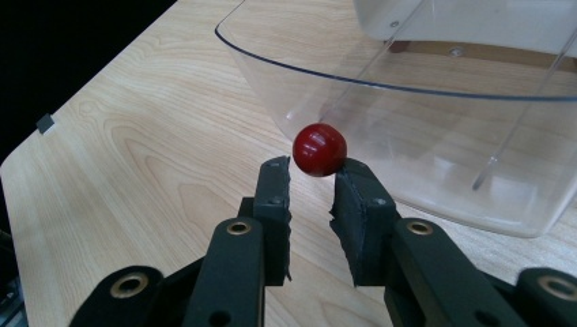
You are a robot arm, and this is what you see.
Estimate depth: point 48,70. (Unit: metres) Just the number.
0.430
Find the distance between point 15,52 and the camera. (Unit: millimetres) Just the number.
402
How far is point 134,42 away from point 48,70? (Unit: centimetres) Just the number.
13.4
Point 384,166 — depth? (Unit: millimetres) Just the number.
137
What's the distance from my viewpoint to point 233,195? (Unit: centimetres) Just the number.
17.8
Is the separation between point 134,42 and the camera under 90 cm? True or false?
true
